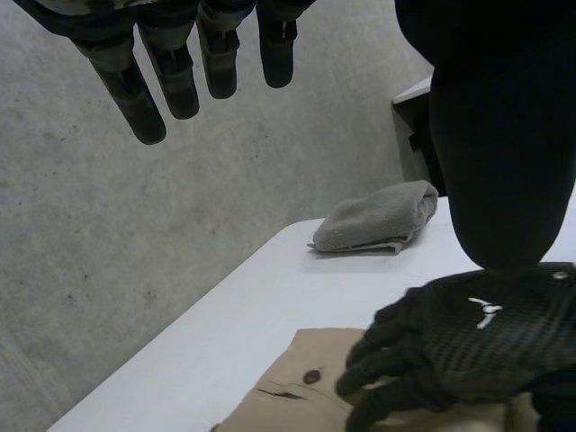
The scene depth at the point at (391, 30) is 1.766 meters.
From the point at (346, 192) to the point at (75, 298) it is 0.908 meters.
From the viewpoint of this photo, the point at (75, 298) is 0.582 meters away.
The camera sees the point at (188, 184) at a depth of 0.774 meters.
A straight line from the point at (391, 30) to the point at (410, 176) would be 0.749 meters long.
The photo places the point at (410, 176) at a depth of 1.739 meters.
